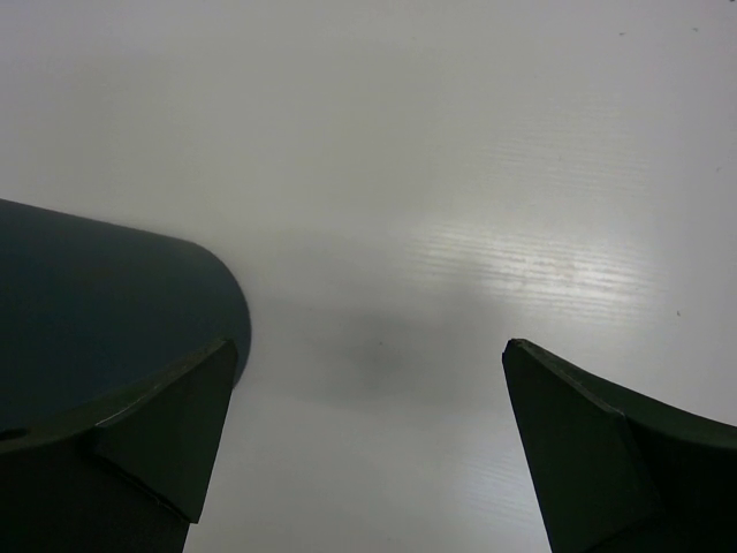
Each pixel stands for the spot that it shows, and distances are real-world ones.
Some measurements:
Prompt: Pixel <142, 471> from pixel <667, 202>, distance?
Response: 346 mm

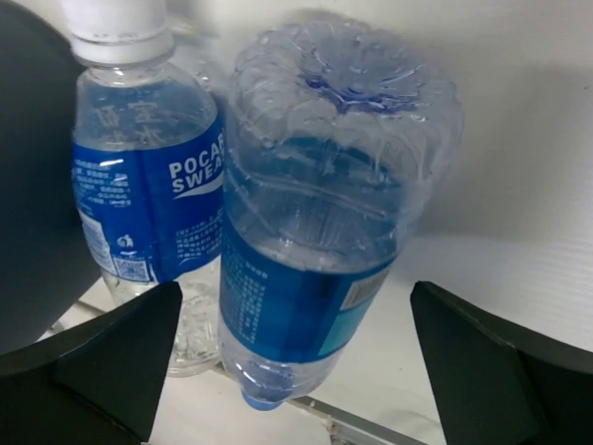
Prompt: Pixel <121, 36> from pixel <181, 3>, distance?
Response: 35 mm

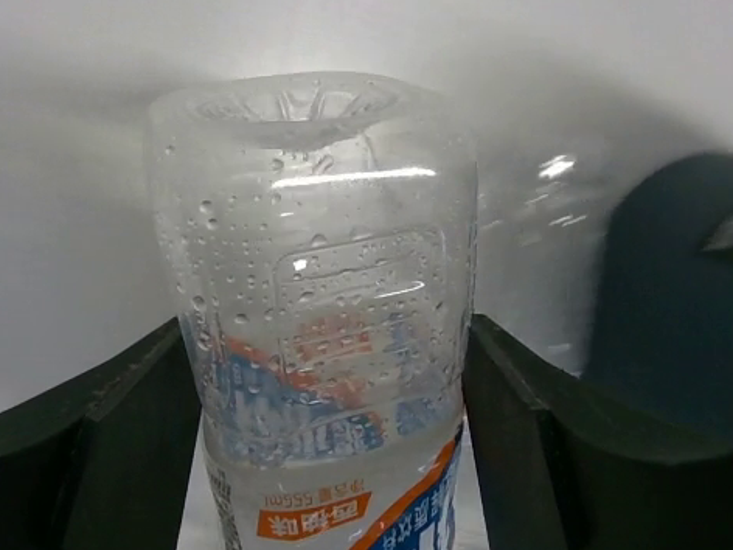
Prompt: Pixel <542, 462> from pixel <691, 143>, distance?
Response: 262 mm

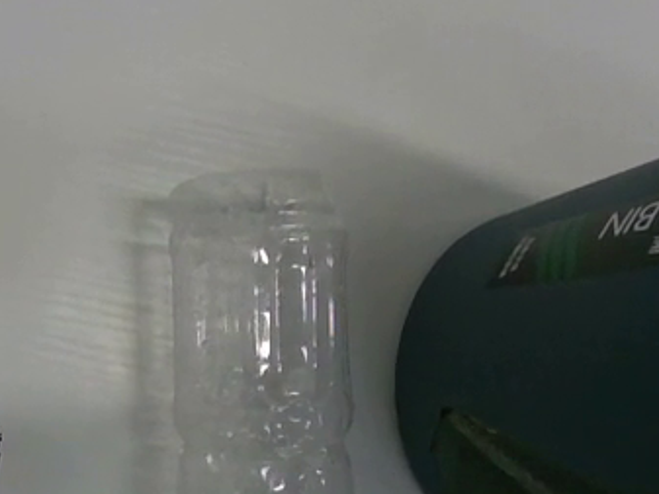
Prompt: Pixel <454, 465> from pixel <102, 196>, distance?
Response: 188 mm

